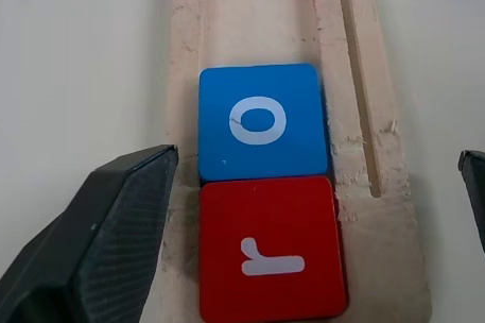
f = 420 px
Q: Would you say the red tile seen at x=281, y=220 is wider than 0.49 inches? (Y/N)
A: Y
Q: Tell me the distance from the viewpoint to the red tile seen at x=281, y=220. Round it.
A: 4 inches
